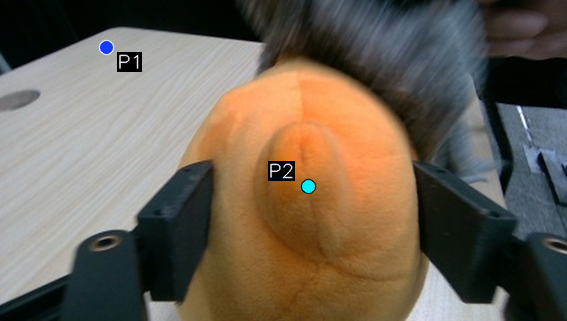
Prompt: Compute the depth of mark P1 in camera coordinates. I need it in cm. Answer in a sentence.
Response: The distance between the camera and mark P1 comes out to 46.0 cm.

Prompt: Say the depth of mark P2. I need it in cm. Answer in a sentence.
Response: Relative to the camera, mark P2 sits at a depth of 7.1 cm.

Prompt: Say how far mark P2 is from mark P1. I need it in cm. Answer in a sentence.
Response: Measured point to point, mark P2 and mark P1 are 51.9 cm apart.

